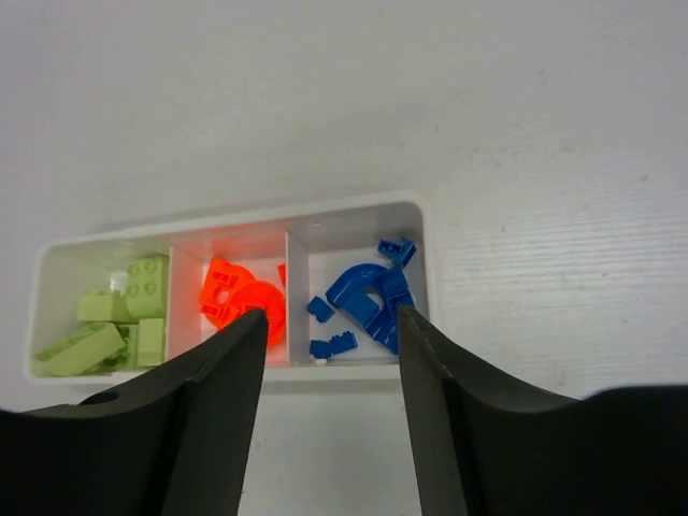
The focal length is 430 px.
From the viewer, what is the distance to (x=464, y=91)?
0.30m

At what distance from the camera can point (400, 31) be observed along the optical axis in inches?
12.80

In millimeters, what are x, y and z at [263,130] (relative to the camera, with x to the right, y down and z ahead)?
(-66, -105, 341)

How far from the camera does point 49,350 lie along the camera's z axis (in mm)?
287

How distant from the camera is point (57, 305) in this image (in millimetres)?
304

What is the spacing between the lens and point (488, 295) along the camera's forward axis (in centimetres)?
26.8

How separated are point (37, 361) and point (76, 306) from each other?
0.05 m

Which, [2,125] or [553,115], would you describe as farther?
[2,125]

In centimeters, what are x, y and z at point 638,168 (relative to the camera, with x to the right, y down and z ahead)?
(18.0, -5.7, 25.9)

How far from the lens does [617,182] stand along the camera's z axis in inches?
10.27

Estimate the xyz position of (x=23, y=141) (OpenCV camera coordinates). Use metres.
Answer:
(-0.322, -0.119, 0.418)

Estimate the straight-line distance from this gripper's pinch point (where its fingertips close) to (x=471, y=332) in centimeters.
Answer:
14.6

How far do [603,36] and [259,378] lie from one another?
312mm

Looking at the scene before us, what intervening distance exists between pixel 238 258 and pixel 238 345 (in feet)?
0.71

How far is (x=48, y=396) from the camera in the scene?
1.136 feet

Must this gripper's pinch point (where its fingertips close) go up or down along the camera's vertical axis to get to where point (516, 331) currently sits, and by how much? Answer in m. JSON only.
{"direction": "down", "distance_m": 0.024}

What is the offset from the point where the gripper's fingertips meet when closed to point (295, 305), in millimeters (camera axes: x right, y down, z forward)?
(-27, 9, 119)

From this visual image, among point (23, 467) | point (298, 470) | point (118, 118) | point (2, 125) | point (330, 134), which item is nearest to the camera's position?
point (23, 467)

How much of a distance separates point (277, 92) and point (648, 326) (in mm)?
306

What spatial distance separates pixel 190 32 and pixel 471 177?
0.29 meters

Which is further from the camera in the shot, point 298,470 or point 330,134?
point 330,134

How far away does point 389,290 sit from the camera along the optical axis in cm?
26.9

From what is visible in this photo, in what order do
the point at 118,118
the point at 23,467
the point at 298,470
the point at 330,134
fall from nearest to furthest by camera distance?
the point at 23,467
the point at 298,470
the point at 330,134
the point at 118,118

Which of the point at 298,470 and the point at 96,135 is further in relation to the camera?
the point at 96,135

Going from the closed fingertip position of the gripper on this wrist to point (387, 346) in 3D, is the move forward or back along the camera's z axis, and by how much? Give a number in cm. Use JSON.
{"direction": "forward", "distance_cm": 11.8}

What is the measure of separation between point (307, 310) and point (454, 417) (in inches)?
8.86

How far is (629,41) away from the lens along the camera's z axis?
10.88 inches
